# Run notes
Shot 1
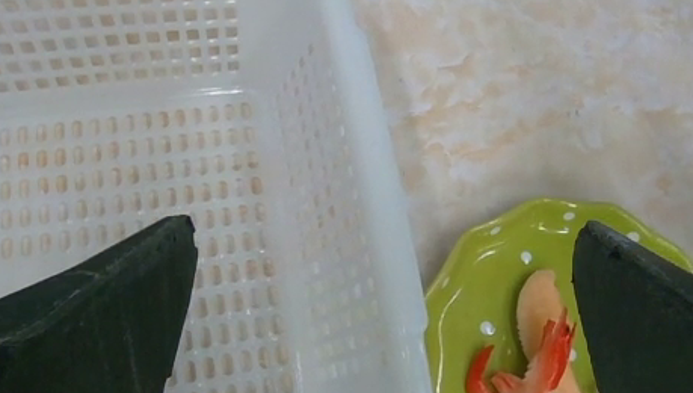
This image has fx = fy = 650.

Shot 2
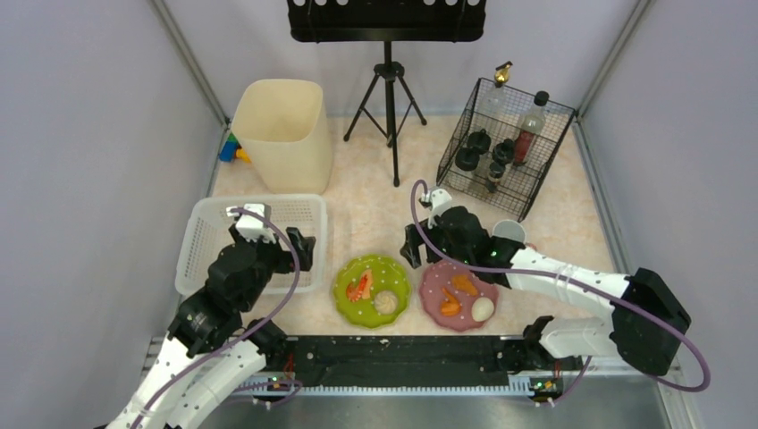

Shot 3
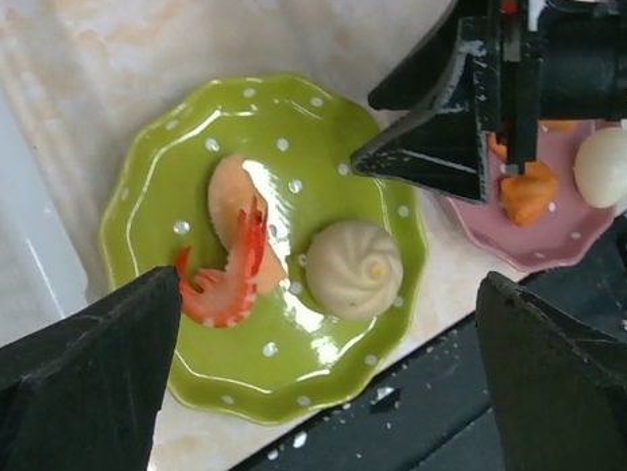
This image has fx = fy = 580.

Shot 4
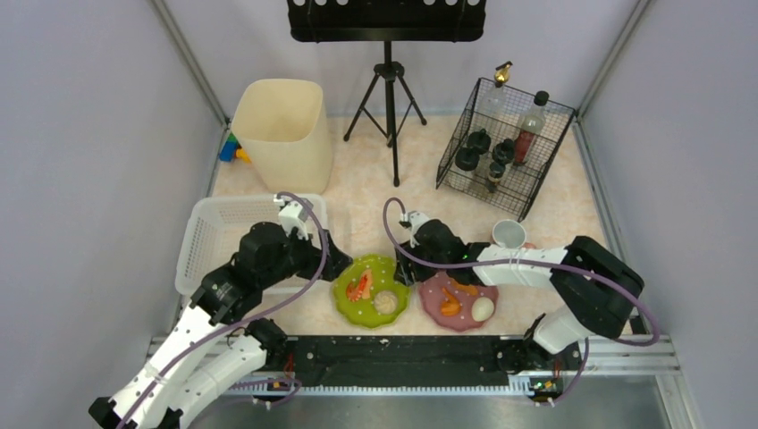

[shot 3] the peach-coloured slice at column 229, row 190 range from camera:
12.4 in.
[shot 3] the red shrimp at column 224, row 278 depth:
12.2 in.
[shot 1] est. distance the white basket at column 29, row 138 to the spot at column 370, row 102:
8.1 in.
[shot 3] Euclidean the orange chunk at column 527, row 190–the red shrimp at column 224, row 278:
8.9 in.
